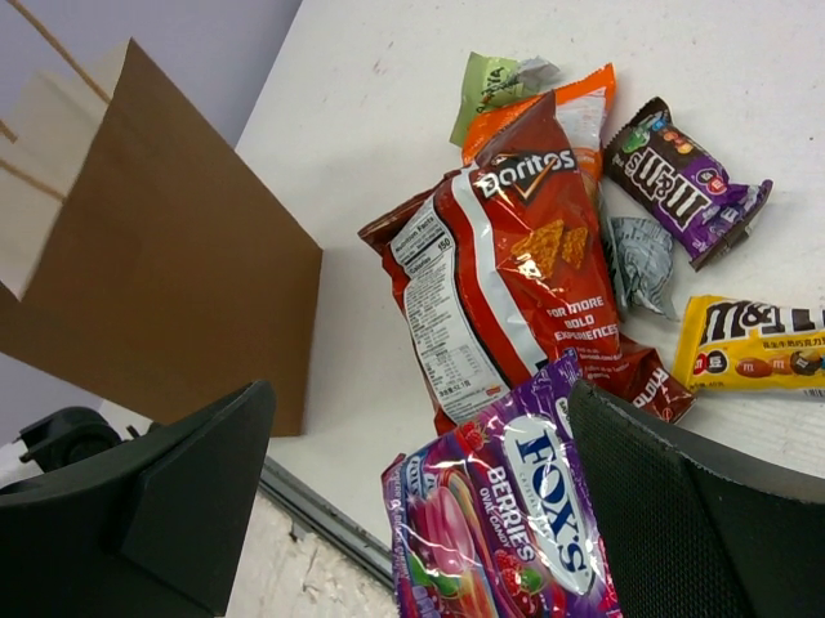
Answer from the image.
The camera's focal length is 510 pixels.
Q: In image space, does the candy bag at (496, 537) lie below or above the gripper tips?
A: Below
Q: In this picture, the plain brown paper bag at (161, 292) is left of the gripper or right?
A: Left
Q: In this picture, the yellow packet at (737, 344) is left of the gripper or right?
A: Right
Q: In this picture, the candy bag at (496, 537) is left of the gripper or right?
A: Right
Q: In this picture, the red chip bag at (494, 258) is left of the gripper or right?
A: Right
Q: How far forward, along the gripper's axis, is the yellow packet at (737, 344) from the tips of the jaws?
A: About 6.8 centimeters
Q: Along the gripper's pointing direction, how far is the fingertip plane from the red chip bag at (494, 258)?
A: About 14.0 centimeters
